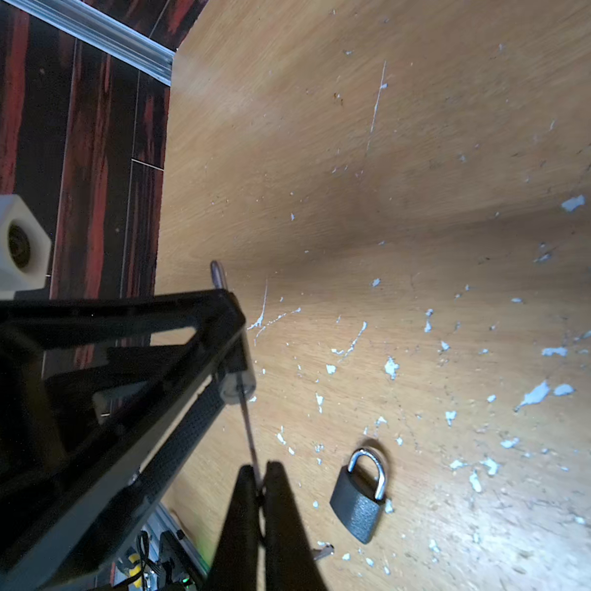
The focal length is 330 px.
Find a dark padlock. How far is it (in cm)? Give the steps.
Pixel: (355, 497)
Edge pixels: (336, 485), (382, 501)
Span in the image = sqrt((382 - 336)^2 + (501 - 485)^2) = 49 px
Real span: about 2.9 cm
Distance = focal length * real span / span in the image = 330 * 2.9 / 49 = 19.5 cm
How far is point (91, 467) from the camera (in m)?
0.073
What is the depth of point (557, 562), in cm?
14.1
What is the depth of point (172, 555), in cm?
39.4
